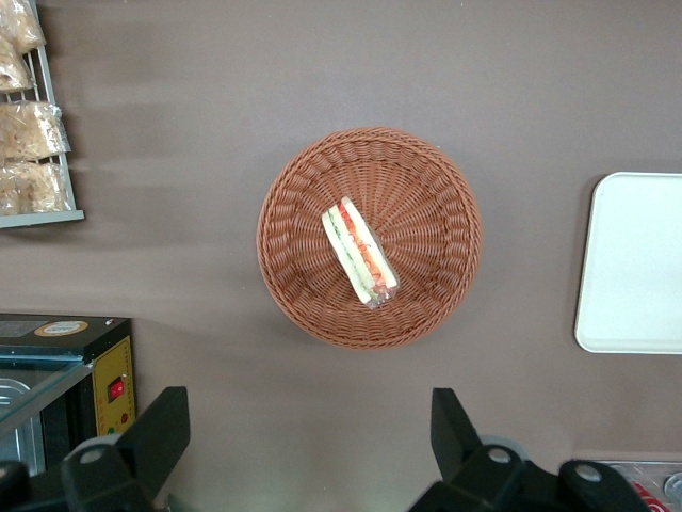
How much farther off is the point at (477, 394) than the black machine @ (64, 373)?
roughly 168 millimeters
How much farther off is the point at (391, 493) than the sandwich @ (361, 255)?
roughly 169 millimeters
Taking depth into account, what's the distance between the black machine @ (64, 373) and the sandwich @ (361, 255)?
roughly 369 millimeters
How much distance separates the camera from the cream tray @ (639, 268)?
roughly 600 millimeters
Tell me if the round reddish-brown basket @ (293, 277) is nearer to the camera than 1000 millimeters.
yes
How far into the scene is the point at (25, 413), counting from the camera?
roughly 396 millimeters
